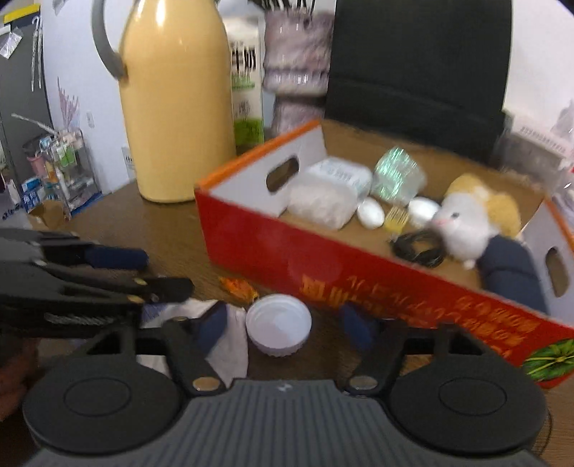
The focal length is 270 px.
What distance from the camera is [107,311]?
0.094 meters

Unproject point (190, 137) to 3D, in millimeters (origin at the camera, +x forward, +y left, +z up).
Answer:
(254, 102, 109)

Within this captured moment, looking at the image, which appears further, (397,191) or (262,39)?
(262,39)

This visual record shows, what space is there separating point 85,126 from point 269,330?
5.208ft

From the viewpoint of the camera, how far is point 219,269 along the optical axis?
0.699 feet

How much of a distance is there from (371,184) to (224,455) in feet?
0.911

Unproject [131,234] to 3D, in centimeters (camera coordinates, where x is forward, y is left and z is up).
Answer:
(24.8, 16.4, 0.8)

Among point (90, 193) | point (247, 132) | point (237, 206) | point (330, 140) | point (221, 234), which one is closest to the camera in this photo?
point (237, 206)

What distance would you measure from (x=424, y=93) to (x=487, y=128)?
0.308ft

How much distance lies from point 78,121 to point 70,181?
369 millimetres

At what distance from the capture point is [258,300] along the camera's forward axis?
0.608ft

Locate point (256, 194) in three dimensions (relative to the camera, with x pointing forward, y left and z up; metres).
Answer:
(0.228, 0.026, 0.041)

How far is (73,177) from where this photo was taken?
1.219m

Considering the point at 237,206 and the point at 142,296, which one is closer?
the point at 142,296

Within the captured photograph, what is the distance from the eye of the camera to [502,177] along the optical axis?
0.772 feet

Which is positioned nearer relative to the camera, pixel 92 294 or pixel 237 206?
pixel 92 294

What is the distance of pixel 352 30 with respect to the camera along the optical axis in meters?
0.276

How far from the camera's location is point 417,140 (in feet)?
1.038

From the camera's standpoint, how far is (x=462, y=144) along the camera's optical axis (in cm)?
28.0

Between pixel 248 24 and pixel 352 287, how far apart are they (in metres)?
0.417

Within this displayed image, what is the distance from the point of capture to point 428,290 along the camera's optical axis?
0.122 metres

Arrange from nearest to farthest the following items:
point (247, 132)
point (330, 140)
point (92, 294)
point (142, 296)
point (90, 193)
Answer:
point (92, 294) → point (142, 296) → point (330, 140) → point (247, 132) → point (90, 193)

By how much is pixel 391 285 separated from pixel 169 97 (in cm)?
25.5
